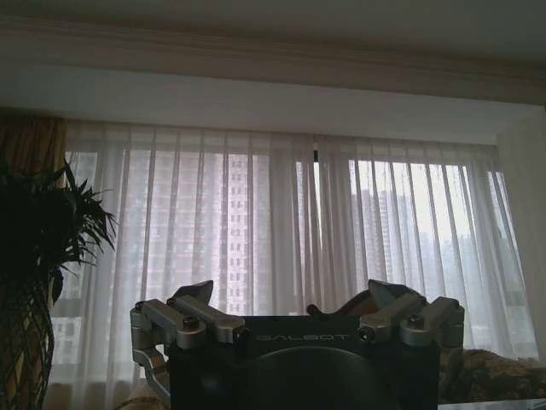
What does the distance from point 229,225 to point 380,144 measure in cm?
153.8

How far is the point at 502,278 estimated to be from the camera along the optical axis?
9.531 ft

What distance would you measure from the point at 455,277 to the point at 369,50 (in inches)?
77.04

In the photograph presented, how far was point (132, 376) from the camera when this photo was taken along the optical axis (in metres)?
2.26

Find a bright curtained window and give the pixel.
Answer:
(281, 248)

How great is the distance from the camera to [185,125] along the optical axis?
2.61 metres

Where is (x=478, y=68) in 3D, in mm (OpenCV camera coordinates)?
(1311, -903, 2158)

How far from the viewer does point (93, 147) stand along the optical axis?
2588mm

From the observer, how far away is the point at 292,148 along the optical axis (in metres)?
2.85

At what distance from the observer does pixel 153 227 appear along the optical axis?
98.64 inches

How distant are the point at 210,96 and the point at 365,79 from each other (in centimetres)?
96.7

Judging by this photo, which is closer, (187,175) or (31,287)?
(31,287)

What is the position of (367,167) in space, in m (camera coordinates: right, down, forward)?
(0.808, -0.358, 2.952)

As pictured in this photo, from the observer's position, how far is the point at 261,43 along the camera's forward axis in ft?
6.39

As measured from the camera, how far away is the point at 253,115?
2.44 metres

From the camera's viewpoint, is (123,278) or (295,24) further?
(123,278)

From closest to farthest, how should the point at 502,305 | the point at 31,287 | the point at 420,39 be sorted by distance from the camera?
the point at 31,287 < the point at 420,39 < the point at 502,305

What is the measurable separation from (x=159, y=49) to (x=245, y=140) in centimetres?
105.4
